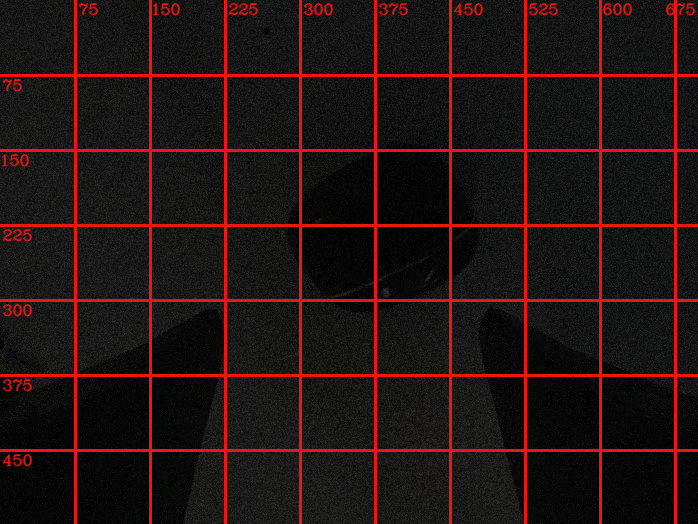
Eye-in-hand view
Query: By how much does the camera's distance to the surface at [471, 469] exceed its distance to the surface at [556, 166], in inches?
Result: Just about 3.0in.
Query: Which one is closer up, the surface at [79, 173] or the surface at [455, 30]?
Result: The surface at [455, 30] is nearer.
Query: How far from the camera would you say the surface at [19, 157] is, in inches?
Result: The camera is 6.3in from the surface at [19, 157].
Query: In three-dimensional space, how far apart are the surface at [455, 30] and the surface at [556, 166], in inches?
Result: Roughly 1.9in in a straight line.
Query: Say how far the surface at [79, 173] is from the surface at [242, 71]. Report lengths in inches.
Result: The distance is about 2.8in.
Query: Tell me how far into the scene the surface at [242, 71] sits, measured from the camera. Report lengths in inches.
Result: 5.3in or so.
